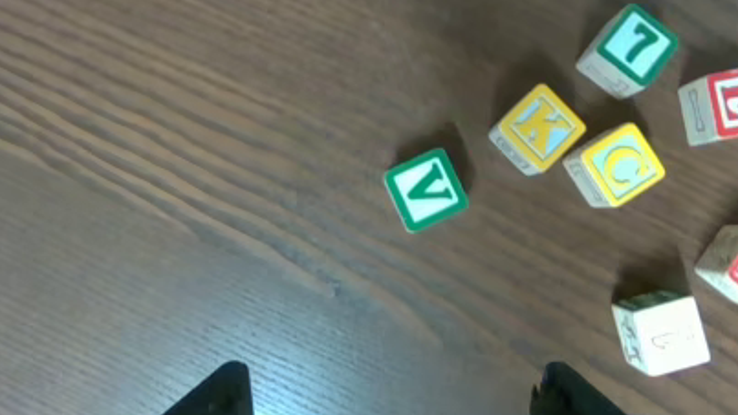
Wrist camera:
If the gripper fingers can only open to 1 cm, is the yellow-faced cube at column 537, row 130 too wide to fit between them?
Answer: Yes
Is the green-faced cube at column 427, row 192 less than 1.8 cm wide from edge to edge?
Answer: No
